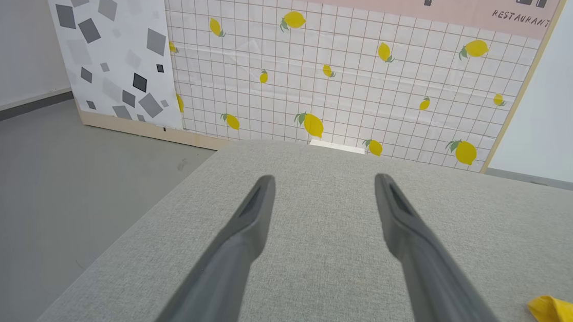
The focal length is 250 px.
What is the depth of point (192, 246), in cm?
25.7
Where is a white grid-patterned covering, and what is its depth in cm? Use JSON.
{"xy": [364, 101], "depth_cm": 89.8}
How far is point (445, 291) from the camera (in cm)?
5.9
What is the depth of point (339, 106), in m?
0.921
